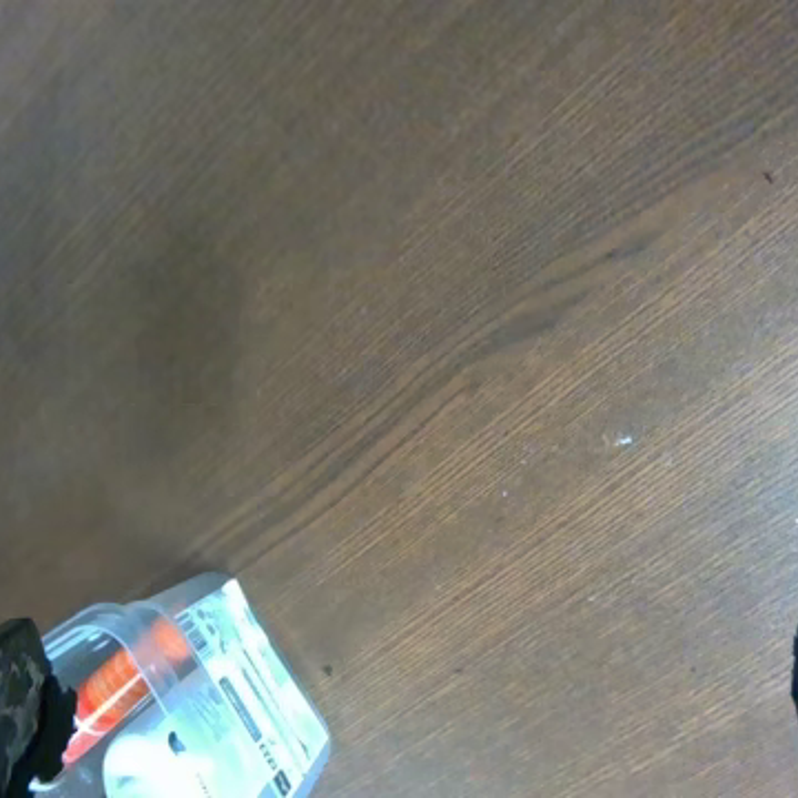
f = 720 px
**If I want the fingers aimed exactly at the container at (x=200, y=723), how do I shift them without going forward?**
Left 7.8 centimeters; down 16.8 centimeters.

